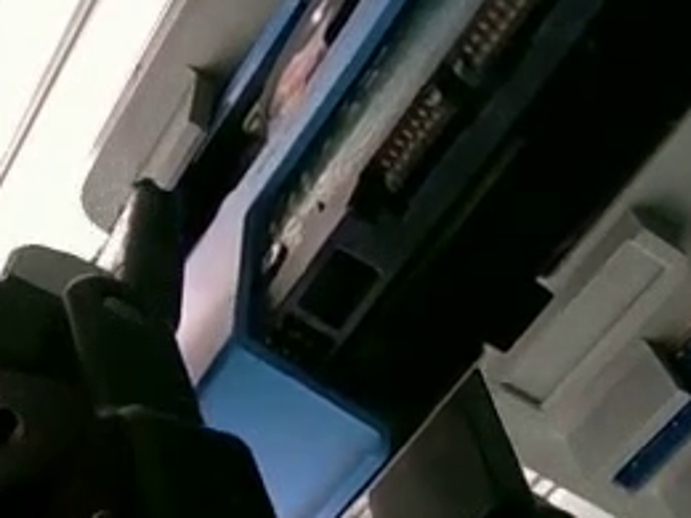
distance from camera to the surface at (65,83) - 10 in
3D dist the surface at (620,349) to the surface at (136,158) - 5 in
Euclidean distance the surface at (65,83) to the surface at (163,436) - 7 in
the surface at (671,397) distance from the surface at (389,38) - 6 in
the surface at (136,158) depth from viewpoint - 10 in
